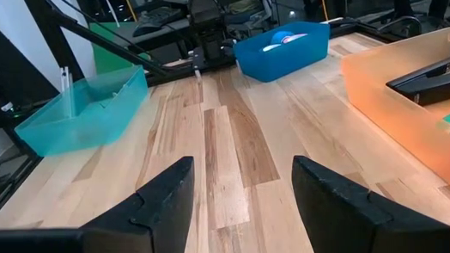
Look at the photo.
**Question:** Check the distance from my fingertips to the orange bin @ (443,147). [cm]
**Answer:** 23.4

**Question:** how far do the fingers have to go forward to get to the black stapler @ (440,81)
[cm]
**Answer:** 26.3

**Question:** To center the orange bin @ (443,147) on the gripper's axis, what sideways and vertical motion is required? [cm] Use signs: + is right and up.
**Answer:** [18.9, -5.5]

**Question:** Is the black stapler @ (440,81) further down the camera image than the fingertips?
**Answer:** no

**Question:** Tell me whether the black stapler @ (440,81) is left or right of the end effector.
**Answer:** right

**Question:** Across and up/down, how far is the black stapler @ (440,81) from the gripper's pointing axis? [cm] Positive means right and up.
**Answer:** [27.8, -2.4]

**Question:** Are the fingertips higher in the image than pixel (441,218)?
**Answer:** yes

